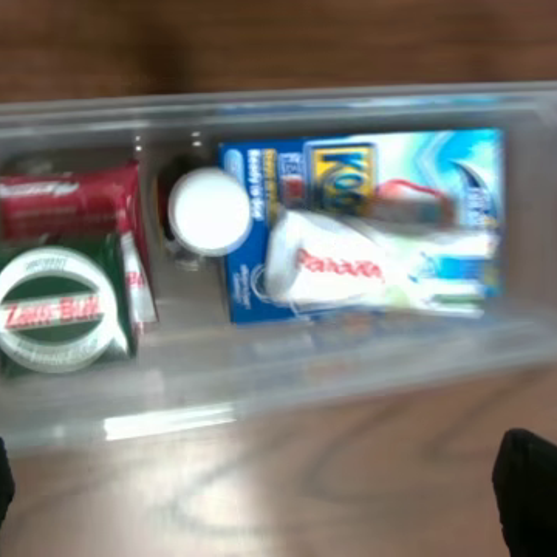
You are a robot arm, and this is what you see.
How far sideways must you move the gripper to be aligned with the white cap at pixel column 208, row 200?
left 1.2 cm
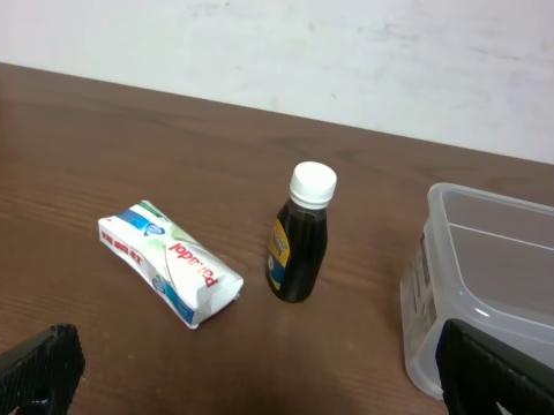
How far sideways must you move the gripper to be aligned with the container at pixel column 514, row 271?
right 21.7 cm
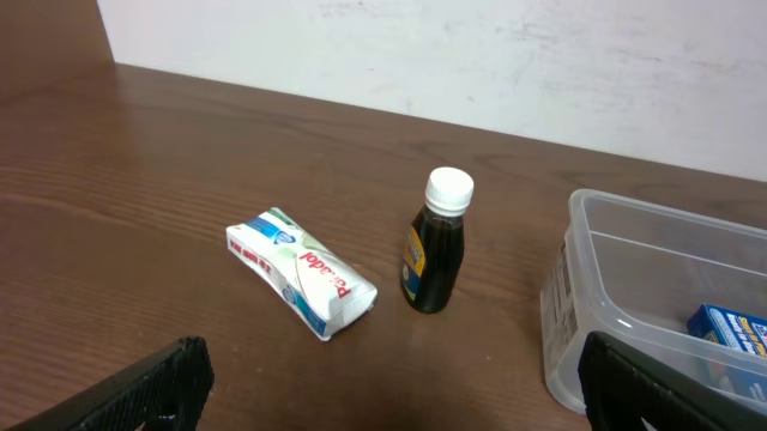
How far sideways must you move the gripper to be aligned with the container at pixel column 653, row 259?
right 20.6 cm
